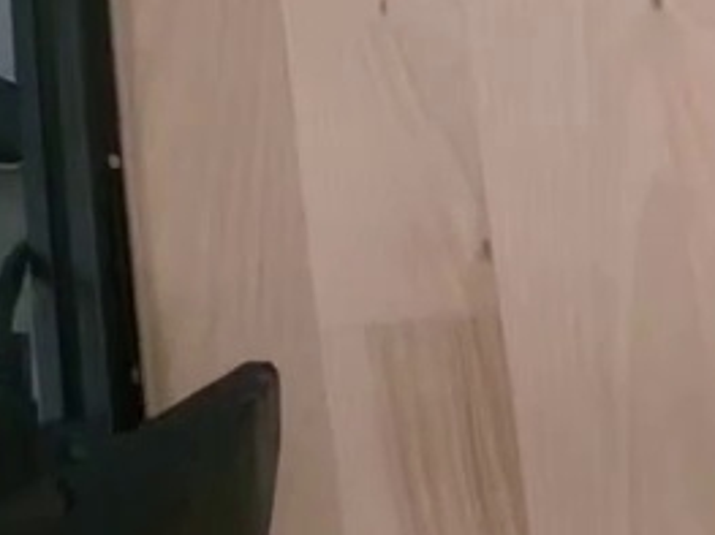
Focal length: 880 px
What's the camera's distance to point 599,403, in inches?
Depth: 7.9 inches.
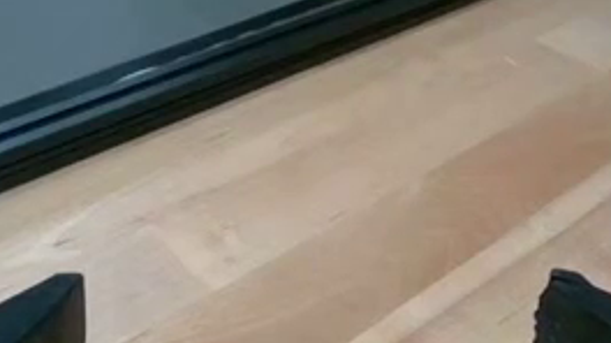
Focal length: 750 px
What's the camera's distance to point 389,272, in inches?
Depth: 12.0 inches.
